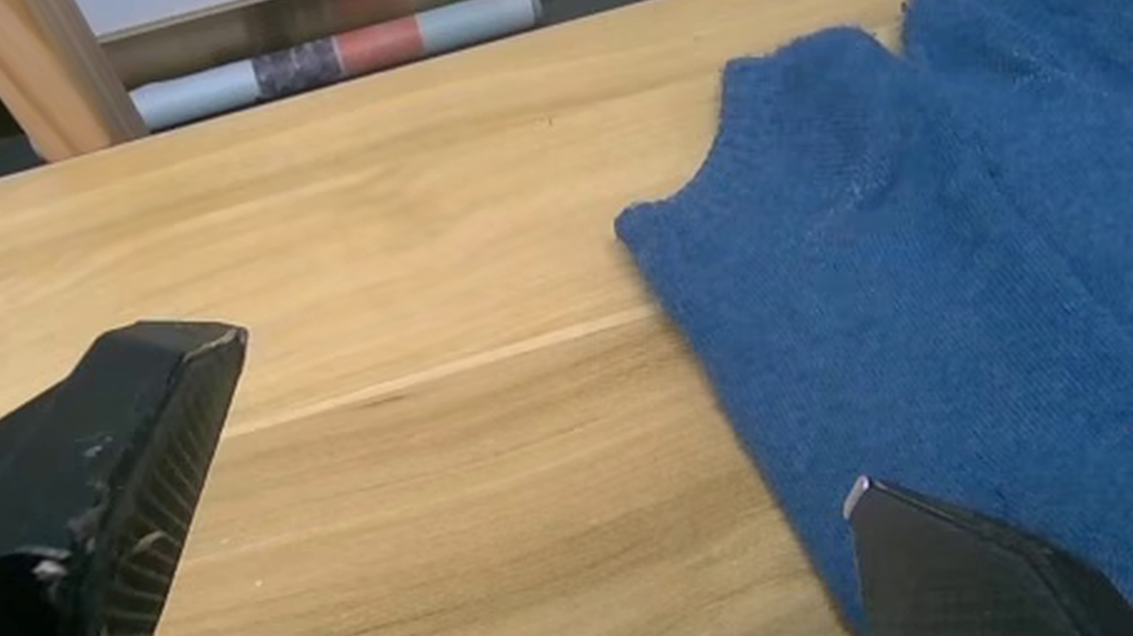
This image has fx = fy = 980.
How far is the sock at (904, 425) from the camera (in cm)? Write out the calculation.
Actual size ≈ 7.5 cm
Endpoints: (792, 518), (1078, 284)
Size in pixels = √((1078 - 792)² + (518 - 284)²) = 370 px
Depth = focal length × actual size / size in pixels = 980 × 7.5 / 370 = 19.9 cm
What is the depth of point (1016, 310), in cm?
20.2
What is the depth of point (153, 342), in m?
0.082
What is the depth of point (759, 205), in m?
0.240
